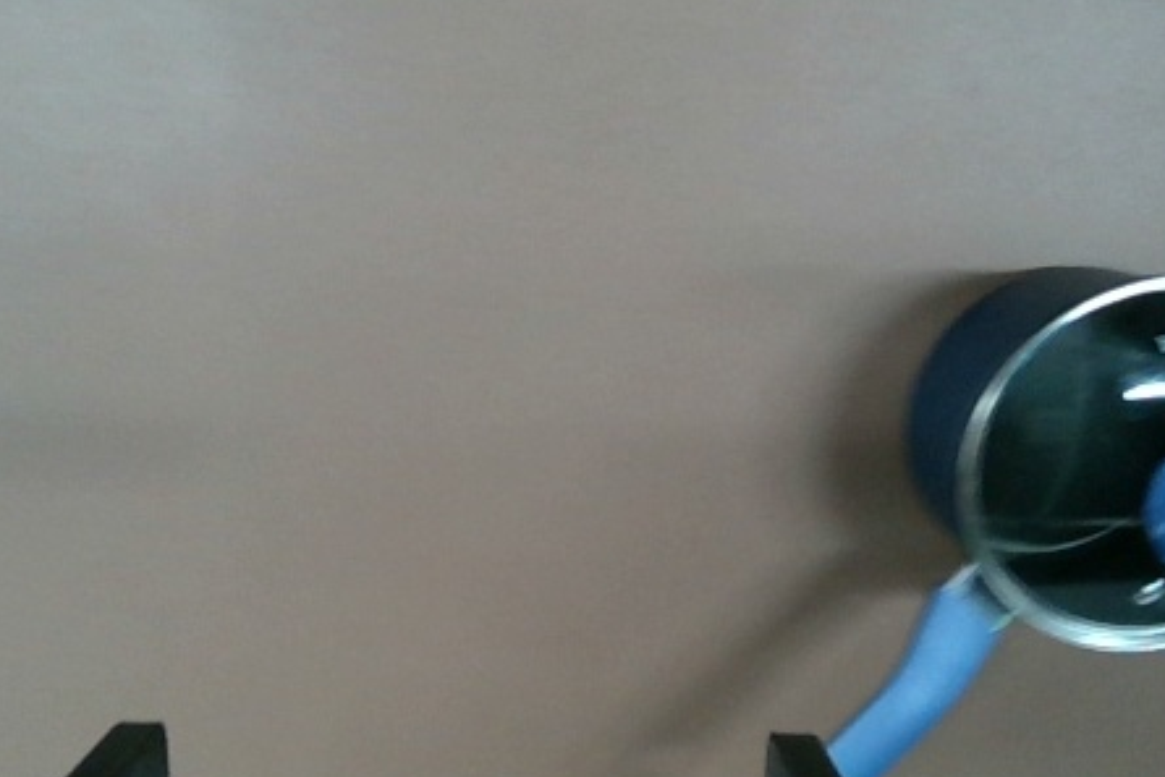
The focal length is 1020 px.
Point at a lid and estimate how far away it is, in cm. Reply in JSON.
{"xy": [1161, 448], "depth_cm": 43.6}
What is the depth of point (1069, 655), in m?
0.56
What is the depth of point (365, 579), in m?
0.55
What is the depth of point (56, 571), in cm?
54.5
